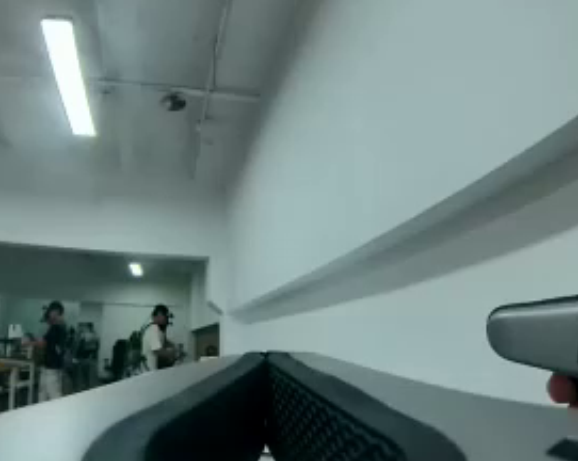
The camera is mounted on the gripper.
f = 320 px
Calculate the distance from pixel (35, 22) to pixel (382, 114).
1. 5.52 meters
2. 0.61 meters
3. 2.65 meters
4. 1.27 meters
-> 3. 2.65 meters
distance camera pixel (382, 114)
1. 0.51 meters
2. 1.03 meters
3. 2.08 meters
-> 2. 1.03 meters
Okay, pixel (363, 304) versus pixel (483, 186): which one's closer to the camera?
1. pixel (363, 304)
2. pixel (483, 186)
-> 2. pixel (483, 186)
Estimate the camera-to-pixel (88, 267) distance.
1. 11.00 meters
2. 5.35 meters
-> 2. 5.35 meters
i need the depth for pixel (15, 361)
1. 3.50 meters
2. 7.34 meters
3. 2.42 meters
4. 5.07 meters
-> 1. 3.50 meters
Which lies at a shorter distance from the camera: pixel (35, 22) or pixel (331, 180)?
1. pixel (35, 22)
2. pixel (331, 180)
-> 2. pixel (331, 180)
